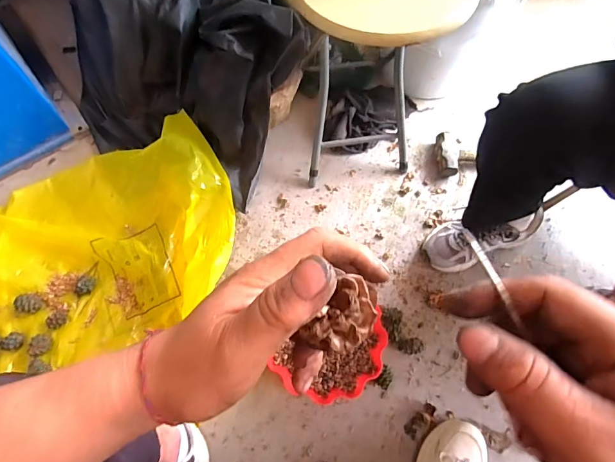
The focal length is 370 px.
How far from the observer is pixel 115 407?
0.606 feet

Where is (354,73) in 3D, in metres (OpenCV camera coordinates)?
(0.121, -0.412, 0.962)

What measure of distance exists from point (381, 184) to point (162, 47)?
2.100ft

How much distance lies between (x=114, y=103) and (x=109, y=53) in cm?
12.0

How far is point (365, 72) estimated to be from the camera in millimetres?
974

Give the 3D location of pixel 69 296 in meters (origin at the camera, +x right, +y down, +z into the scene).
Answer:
(-0.514, 0.141, 0.768)

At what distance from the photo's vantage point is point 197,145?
823 mm

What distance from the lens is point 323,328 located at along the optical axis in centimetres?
18.9

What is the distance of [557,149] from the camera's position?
50.0cm

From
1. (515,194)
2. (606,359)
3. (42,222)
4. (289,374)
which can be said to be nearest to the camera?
(606,359)

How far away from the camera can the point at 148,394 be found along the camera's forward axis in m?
0.18

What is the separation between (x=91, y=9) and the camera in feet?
2.68

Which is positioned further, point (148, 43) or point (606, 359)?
point (148, 43)

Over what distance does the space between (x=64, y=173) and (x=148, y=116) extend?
25.4cm

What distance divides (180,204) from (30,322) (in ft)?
1.27

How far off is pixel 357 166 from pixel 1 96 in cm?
82.2

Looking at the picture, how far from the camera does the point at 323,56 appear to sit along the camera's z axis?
0.74 meters

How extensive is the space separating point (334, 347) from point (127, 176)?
32.22 inches

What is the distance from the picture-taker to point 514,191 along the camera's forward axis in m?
0.60

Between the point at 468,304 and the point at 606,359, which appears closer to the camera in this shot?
the point at 606,359

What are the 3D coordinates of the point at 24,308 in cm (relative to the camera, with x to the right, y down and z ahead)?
(-58.2, 15.8, 72.9)

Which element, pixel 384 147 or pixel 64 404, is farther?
pixel 384 147

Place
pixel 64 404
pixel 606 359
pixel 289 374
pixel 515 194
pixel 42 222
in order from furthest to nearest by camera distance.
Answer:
1. pixel 42 222
2. pixel 289 374
3. pixel 515 194
4. pixel 64 404
5. pixel 606 359
